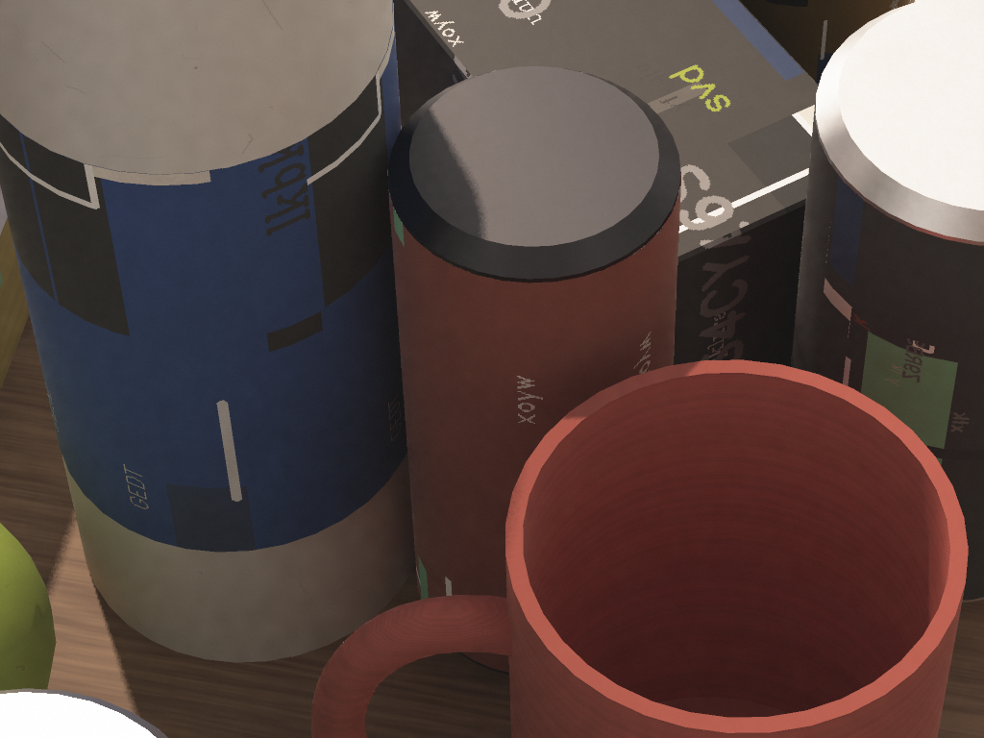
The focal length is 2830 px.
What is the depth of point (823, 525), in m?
0.532
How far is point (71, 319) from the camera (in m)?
0.528
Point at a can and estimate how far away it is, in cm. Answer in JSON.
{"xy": [520, 290], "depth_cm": 49.8}
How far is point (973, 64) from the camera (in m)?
0.538
